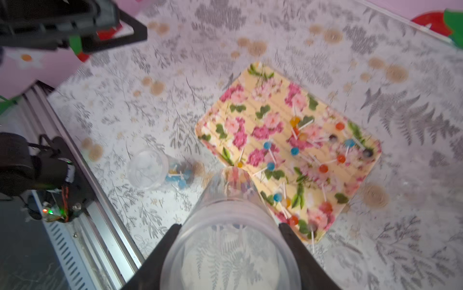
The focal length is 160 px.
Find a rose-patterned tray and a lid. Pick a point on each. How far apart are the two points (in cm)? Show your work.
Rose-patterned tray: at (251, 118), depth ≈ 34.7 cm
Lid: at (148, 164), depth ≈ 22.9 cm
Offset in the image plane ≈ 18.0 cm
Depth offset = 34.7 - 22.9 = 11.8 cm
Straight-line distance = √(offset in the image plane² + depth offset²) = √(18.0² + 11.8²) = 21.5 cm
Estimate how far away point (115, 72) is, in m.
0.449
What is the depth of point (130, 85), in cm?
42.8
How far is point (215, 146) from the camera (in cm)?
34.4
